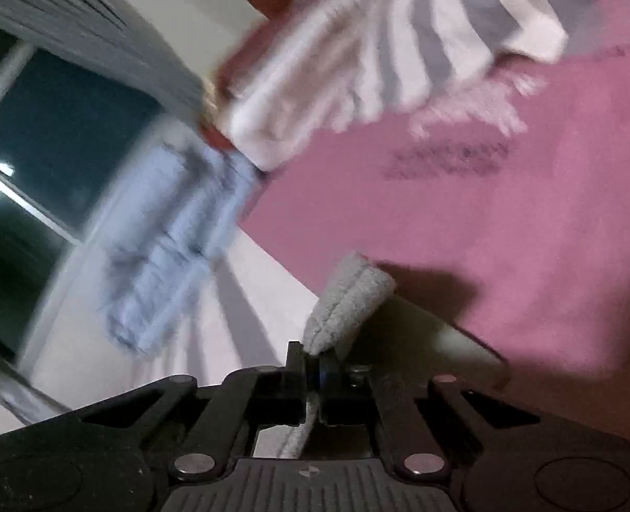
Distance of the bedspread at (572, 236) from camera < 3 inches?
nope
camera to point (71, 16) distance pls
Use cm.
It's 123.3 centimetres away.
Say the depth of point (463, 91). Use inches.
Maybe 12.8 inches.
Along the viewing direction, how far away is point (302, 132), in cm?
About 77.3 centimetres.
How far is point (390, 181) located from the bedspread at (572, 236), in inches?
They're about 8.3 inches apart.
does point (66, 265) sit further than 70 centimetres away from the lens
yep
